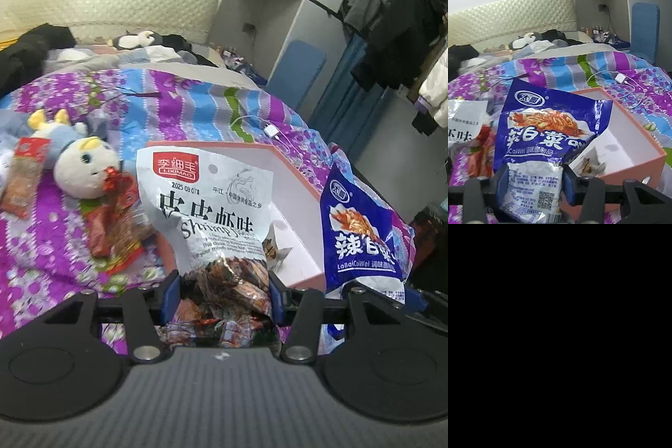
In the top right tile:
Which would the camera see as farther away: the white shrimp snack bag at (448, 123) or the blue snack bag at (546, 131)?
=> the white shrimp snack bag
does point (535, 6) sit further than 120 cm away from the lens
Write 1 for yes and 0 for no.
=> 1
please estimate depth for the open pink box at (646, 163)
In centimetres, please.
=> 30.4 cm
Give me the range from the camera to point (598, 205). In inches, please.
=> 2.7 in
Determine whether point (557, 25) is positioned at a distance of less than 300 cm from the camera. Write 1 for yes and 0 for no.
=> 1
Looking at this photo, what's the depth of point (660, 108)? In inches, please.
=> 26.0 in
